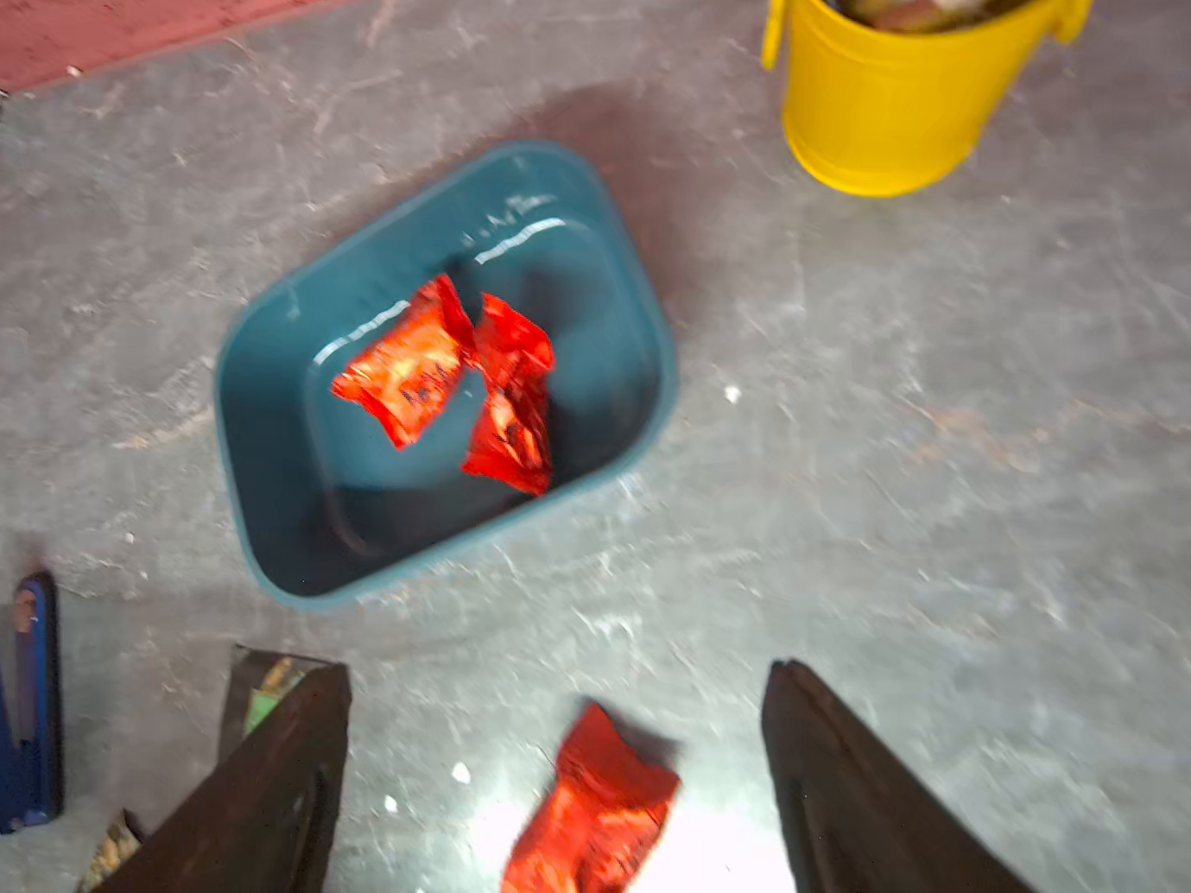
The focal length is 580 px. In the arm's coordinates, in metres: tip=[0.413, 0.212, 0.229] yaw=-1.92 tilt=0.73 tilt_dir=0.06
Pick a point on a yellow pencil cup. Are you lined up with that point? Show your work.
Yellow pencil cup: at (890, 98)
Going straight down, the gripper lands at: (696, 565)
Offset right in the picture ≈ 0.088 m
Offset up in the picture ≈ 0.168 m
Picture right, in the arm's axes = (cos(yaw), sin(yaw)) = (cos(-1.92), sin(-1.92)) = (-0.342, -0.940)
Picture up, in the arm's axes = (-sin(yaw), cos(yaw)) = (0.940, -0.342)
Move = offset right · picture right + offset up · picture up = 0.088 · (-0.342, -0.940) + 0.168 · (0.940, -0.342) = (0.128, -0.140) m
New position = tip + move = (0.413, 0.212) + (0.128, -0.140) = (0.541, 0.072) m
Distance to move = √(0.128² + (-0.140)²) = 0.190 m
Lined up (within 0.02 m)? 0.190 ≥ 0.02, so no
